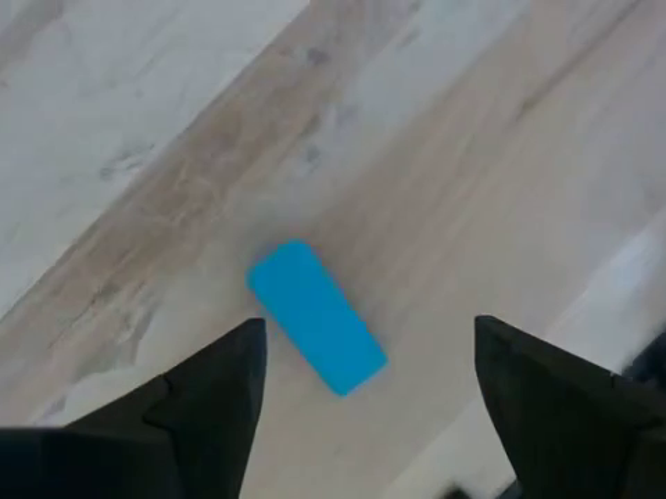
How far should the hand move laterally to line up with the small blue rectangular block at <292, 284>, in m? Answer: Just about 0.021 metres to the left.
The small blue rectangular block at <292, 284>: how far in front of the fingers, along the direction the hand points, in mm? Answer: 42 millimetres forward.
